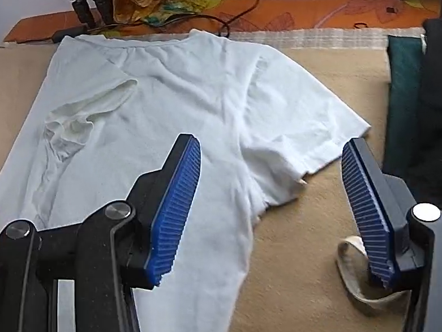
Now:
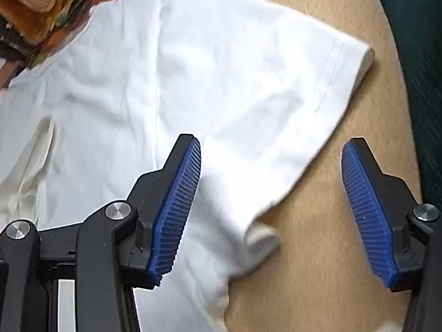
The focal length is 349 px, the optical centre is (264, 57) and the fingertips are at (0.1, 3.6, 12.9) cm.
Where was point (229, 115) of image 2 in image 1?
[293, 131]
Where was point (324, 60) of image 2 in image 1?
[346, 125]
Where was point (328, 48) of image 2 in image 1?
[350, 120]
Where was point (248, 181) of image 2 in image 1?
[296, 162]
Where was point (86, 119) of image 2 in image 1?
[172, 97]
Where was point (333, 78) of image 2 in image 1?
[348, 133]
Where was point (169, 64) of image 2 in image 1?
[258, 93]
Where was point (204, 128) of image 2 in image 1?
[274, 132]
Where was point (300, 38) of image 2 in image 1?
[338, 111]
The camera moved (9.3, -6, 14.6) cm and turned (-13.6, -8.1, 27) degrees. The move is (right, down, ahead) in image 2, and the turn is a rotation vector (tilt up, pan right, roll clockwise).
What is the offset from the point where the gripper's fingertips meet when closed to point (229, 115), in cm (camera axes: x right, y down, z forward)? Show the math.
Match in image 1: (293, 131)
Lens distortion: small
Without the rotation = (293, 131) rotated by (13.6, 8.1, -27) degrees = (353, 18)
Parallax in x = 353 − 229 = 124 px
Pixels from centre = 353 − 264 = 89 px
Depth = (focal length × move right − pixels from centre × move ahead) / parallax = (349 × 9.3 − 89 × 14.6) / 124 = (3245.7 − 1299.4) / 124 = 1946.3 / 124 = 15.7 cm
Right of the camera = (x − centre x) × depth / focal length = (229 − 264) × 15.7 / 349 = -1.6 cm
Down from the camera = (y − centre y) × depth / focal length = (115 − 57) × 15.7 / 349 = 2.6 cm
From the fingertips = (right, down, depth) − fingertips = (-1.6, 2.6, 15.7) − (0.1, 3.6, 12.9) = (-1.7, -1.0, 2.8) cm
Would the fingertips close on that exact spot? no
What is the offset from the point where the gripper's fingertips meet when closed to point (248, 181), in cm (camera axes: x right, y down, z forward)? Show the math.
Match in image 1: (296, 162)
Lens distortion: small
Without the rotation = (296, 162) rotated by (13.6, 8.1, -27) degrees = (369, 44)
Parallax in y = 44 − 181 = -137 px
Pixels from centre = 44 − 57 = -13 px
Depth = (focal length × move down − pixels from centre × move ahead) / parallax = (349 × (-6) − (-13) × 14.6) / (-137) = (-2094 − (-189.8)) / (-137) = -1904.2 / (-137) = 13.9 cm
Right of the camera ≈ -0.7 cm
Down from the camera ≈ 5.2 cm
From the fingertips = (right, down, depth) − fingertips = (-0.7, 5.2, 13.9) − (0.1, 3.6, 12.9) = (-0.8, 1.6, 1.0) cm
Would the fingertips close on that exact spot? maybe
